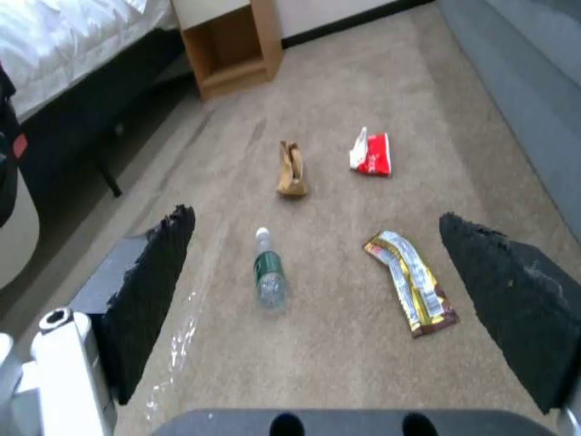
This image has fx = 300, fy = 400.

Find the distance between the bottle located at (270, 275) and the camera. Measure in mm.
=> Roughly 561 mm
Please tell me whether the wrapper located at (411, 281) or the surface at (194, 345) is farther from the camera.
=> The surface at (194, 345)
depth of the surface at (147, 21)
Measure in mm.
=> Roughly 1247 mm
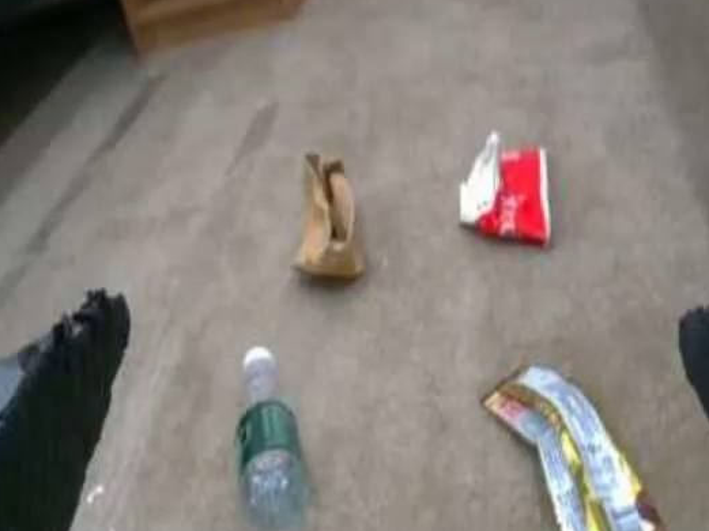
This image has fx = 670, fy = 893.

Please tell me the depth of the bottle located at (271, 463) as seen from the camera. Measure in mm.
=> Roughly 550 mm
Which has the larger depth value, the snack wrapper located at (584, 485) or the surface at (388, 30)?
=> The surface at (388, 30)
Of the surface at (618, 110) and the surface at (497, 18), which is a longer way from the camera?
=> The surface at (497, 18)
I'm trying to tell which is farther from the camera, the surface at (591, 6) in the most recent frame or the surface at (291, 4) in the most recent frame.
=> The surface at (291, 4) in the most recent frame
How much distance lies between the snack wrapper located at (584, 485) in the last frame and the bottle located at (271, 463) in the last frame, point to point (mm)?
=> Roughly 252 mm
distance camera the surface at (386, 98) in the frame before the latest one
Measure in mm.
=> Roughly 1008 mm
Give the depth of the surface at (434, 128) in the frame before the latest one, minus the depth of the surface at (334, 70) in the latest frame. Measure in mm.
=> -428 mm
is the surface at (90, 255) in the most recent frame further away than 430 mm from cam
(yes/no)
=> Yes
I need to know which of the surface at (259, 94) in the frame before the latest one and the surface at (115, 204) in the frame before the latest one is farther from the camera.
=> The surface at (259, 94) in the frame before the latest one
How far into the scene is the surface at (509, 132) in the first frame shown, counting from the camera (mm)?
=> Roughly 709 mm
